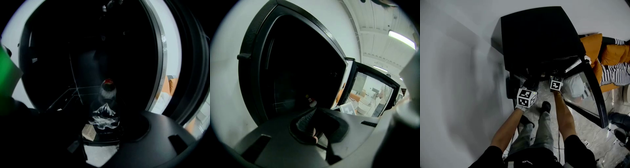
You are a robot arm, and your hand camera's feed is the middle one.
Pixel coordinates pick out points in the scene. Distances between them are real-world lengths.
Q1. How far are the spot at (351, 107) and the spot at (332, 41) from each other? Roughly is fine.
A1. 234 mm or so.

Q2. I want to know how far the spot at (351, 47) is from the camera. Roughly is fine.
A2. I'd estimate 1037 mm.

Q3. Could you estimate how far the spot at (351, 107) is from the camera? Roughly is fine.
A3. It's 155 mm away.

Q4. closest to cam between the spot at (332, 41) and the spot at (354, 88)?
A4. The spot at (332, 41).

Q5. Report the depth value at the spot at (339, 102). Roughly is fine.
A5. The depth is 271 mm.

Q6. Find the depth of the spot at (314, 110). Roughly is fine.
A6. Roughly 93 mm from the viewpoint.

